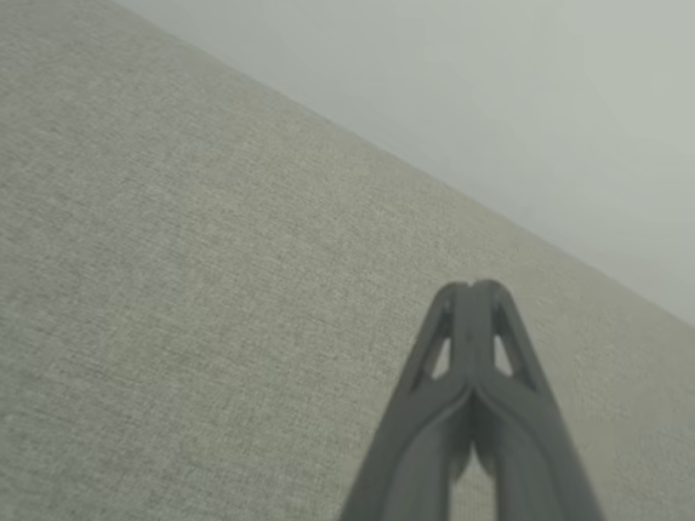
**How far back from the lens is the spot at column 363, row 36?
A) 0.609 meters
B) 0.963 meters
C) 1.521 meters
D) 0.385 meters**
A

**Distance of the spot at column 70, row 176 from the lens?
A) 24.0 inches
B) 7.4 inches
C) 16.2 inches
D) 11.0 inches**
D

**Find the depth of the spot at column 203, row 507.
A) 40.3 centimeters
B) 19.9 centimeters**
B

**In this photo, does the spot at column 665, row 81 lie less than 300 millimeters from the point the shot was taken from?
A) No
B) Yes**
A

